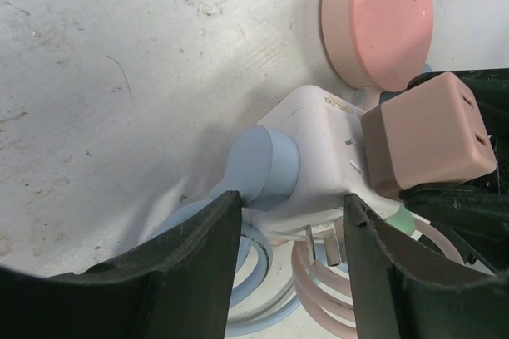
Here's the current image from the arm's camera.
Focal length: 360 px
[request] If the robot collected items in top-down order as shown in the photo, which of the round pink disc or the pink plug would be collected later?
Options: the pink plug | the round pink disc
[reply] the pink plug
[request] After rotating the frame by 180°, which direction from the pink plug, left or right, would you look to find the white cube socket?
Options: right | left
[reply] right
[request] Of two statements, 'the pink plug is left of the centre' and 'the pink plug is right of the centre', which is false, the second or the first?
Options: the second | the first
[reply] the first
[request] Pushing the round pink disc from its right side in the image, would it travel toward the middle or the edge of the photo?
Options: the middle | the edge
[reply] the middle
[request] If the photo is rotated 90 degrees clockwise, which ends up farther right: the round pink disc or the pink plug?
Options: the pink plug | the round pink disc
[reply] the round pink disc
